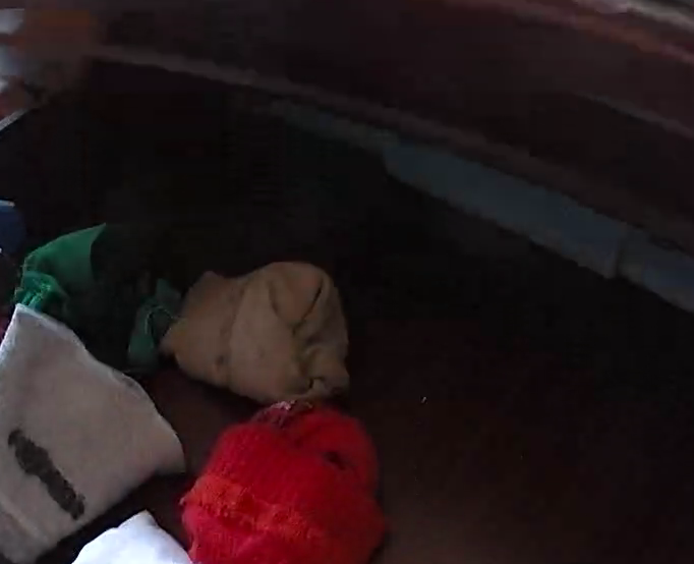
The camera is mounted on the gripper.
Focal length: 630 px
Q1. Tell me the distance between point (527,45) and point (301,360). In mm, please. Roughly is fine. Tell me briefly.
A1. The 3D distance between point (527,45) and point (301,360) comes to 137 millimetres.

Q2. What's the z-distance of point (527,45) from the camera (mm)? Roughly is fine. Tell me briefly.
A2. The image puts point (527,45) at a depth of 128 millimetres.

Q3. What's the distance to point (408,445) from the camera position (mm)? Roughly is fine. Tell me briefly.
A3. Point (408,445) sits 216 millimetres from the camera.

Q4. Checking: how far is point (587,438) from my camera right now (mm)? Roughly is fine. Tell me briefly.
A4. The camera sees point (587,438) at a depth of 210 millimetres.

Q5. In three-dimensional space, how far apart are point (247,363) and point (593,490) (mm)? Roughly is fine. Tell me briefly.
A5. The distance of point (247,363) from point (593,490) is about 136 millimetres.

